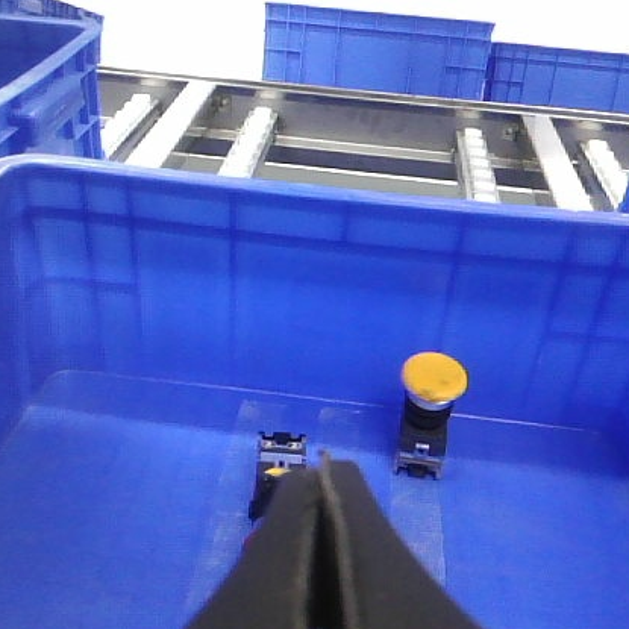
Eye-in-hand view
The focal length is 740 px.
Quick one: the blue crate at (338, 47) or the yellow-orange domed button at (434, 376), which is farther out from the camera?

Seen from the camera, of the yellow-orange domed button at (434, 376) and the blue crate at (338, 47) the further one is the blue crate.

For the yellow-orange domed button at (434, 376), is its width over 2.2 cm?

Yes

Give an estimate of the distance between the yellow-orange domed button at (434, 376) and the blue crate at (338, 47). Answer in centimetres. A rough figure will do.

Measured point to point, the yellow-orange domed button at (434, 376) and the blue crate at (338, 47) are 87 cm apart.

